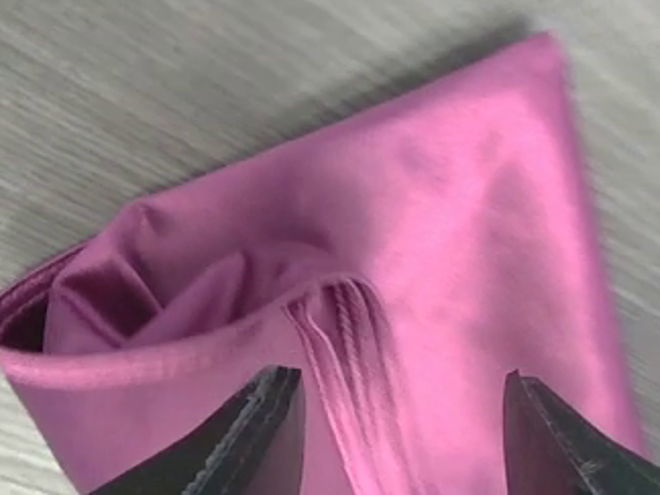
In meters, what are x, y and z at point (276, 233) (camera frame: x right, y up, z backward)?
(-0.013, 0.003, -0.206)

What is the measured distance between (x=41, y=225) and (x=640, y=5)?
0.17m

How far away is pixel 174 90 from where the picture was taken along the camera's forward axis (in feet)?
0.64

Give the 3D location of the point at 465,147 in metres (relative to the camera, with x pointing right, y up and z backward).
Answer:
(0.035, 0.026, -0.207)

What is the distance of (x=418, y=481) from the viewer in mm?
244

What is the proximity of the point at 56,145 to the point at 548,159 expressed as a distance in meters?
0.12

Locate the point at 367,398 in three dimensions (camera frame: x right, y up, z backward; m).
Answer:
(0.011, -0.043, -0.224)

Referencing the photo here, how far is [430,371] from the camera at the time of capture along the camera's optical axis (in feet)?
0.77

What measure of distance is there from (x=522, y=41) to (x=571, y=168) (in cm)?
3.6

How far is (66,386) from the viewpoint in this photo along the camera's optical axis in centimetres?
18.1

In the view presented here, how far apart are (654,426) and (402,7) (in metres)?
0.18

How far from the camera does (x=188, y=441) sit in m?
0.11

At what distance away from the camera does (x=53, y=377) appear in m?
0.18

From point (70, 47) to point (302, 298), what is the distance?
0.08 m

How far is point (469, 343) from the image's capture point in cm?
23.4

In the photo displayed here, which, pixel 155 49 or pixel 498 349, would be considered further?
pixel 498 349

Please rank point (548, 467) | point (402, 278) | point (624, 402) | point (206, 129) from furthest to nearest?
1. point (624, 402)
2. point (402, 278)
3. point (206, 129)
4. point (548, 467)

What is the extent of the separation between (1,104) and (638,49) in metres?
0.17

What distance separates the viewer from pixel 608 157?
0.23m

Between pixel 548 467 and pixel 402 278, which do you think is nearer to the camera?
pixel 548 467

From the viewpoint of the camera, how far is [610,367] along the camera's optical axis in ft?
0.80

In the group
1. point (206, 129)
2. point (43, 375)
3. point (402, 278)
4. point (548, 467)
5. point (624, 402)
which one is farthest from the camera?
point (624, 402)

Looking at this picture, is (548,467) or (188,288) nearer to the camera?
(548,467)
